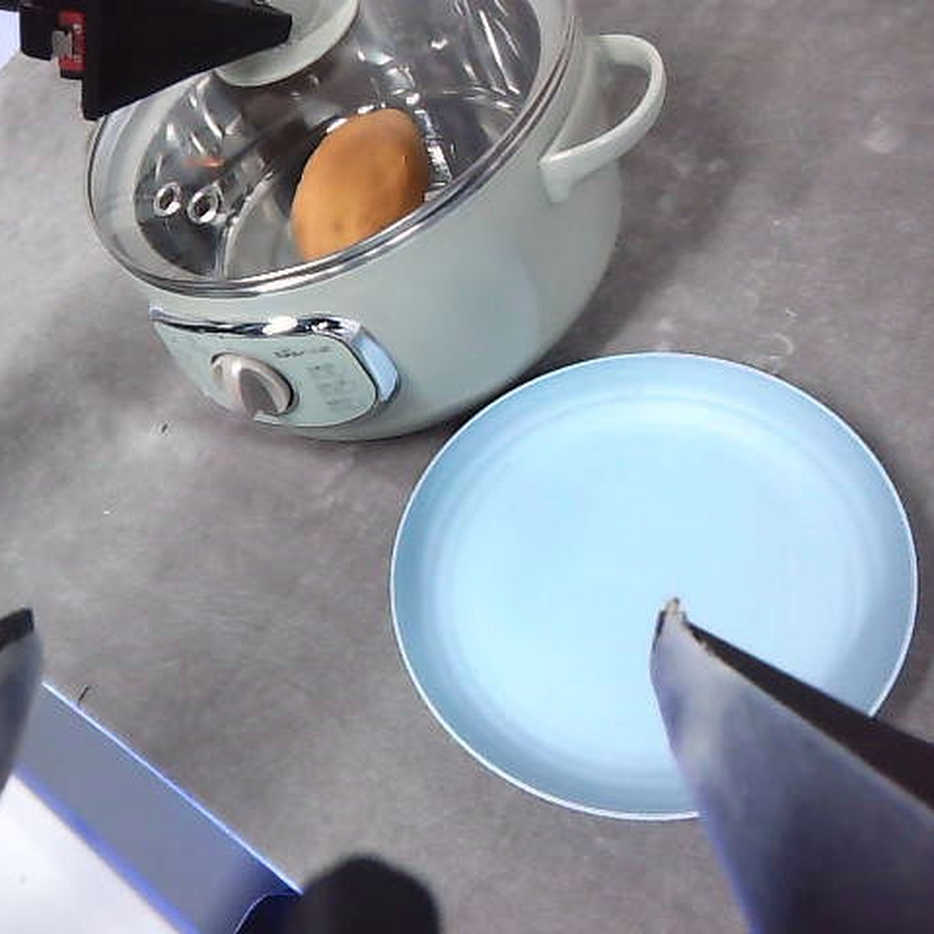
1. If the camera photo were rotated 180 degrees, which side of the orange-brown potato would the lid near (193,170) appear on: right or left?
right
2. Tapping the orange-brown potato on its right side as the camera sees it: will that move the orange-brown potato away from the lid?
no
